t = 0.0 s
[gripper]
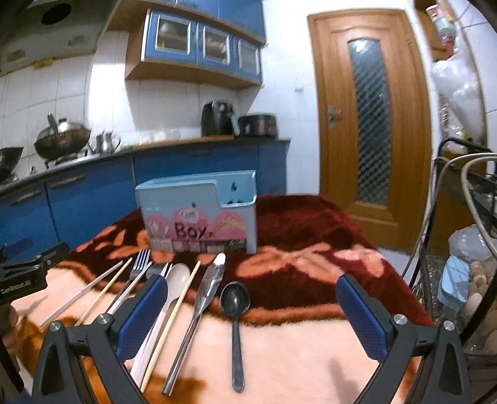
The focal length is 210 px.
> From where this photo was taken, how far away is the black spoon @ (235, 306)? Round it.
about 0.18 m
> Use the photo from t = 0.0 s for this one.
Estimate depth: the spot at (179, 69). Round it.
about 1.08 m
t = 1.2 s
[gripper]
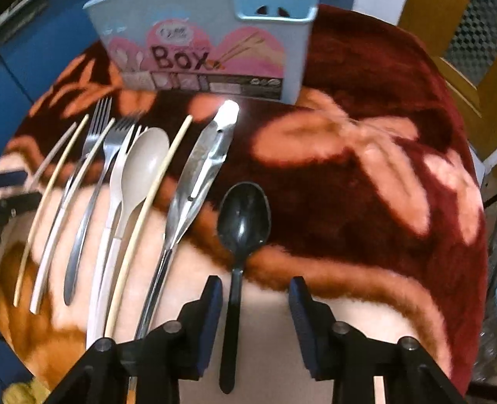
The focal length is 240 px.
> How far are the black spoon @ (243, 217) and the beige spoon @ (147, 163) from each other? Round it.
about 0.08 m
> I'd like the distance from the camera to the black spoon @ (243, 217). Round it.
about 0.13 m
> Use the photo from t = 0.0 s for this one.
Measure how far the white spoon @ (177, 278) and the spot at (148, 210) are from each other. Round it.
about 0.13 m
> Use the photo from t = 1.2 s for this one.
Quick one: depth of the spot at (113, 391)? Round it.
about 0.05 m
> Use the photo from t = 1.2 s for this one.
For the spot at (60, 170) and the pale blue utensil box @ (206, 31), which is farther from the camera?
the spot at (60, 170)
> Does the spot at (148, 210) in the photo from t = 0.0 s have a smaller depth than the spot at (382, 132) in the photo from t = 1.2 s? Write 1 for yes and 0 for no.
0
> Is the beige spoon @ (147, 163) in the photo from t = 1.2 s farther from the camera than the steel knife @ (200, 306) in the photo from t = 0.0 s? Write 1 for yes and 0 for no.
0
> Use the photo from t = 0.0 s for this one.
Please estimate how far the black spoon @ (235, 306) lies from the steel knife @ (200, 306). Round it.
about 0.04 m
